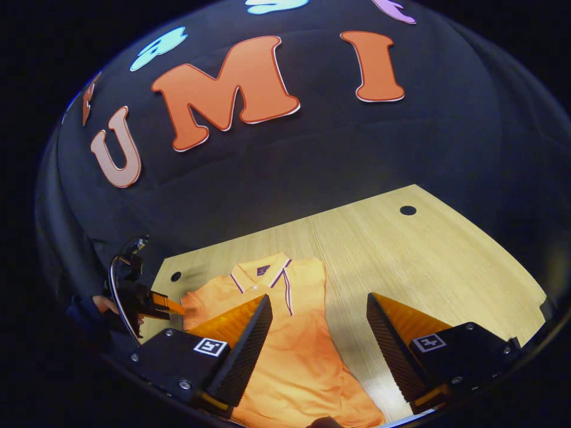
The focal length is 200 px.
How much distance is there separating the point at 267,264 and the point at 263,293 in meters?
0.105

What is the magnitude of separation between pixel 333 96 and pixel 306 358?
656 mm

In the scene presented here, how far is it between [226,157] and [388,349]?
546mm

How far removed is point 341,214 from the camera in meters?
0.598

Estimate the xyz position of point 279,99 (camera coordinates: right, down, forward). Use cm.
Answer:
(-2.6, -32.7, 40.3)

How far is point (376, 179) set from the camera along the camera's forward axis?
57.6cm

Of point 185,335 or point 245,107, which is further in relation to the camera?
point 245,107

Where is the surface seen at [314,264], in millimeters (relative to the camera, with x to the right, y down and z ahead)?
(68, 135, 434)

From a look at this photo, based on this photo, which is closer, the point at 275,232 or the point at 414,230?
the point at 414,230

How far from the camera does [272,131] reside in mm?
460

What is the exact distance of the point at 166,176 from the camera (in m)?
0.501

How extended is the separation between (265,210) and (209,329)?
0.533 metres

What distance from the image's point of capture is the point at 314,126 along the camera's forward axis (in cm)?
45.7

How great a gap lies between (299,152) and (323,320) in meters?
0.466

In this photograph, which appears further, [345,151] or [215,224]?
[215,224]

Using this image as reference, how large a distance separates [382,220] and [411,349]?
0.505m

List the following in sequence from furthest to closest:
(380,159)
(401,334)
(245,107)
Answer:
(380,159)
(245,107)
(401,334)

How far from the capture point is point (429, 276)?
28.8 cm

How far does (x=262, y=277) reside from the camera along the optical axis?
450mm

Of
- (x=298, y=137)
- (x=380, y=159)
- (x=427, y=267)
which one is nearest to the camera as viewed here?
(x=427, y=267)

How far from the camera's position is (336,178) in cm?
56.4

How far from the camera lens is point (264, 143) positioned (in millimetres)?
480

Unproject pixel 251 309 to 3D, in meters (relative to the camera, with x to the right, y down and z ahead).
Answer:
(-0.027, 0.079, 0.123)
